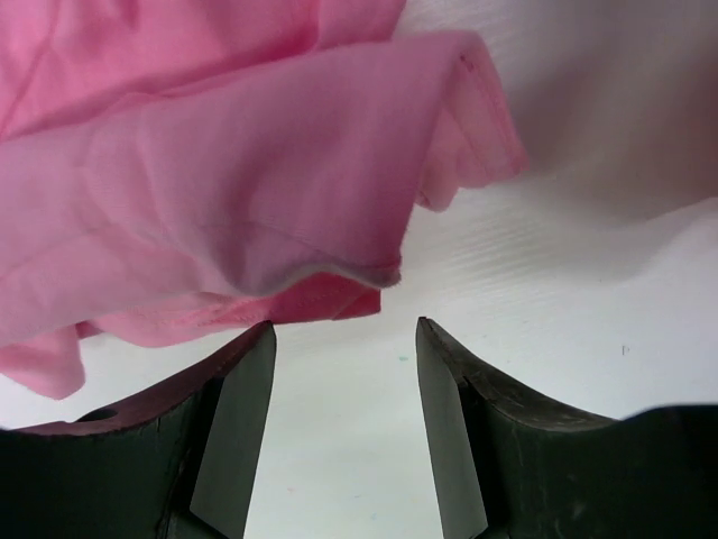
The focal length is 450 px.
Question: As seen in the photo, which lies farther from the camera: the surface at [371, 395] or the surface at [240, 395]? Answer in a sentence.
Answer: Of the pair the surface at [371, 395] and the surface at [240, 395], the one farther out is the surface at [371, 395].

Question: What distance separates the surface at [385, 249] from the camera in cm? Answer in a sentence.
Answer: The photo places the surface at [385, 249] at a depth of 7.7 cm.

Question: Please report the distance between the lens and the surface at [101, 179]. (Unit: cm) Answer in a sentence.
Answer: The camera sees the surface at [101, 179] at a depth of 9.5 cm.

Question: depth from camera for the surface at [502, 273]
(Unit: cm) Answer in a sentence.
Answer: Relative to the camera, the surface at [502, 273] sits at a depth of 19.9 cm.

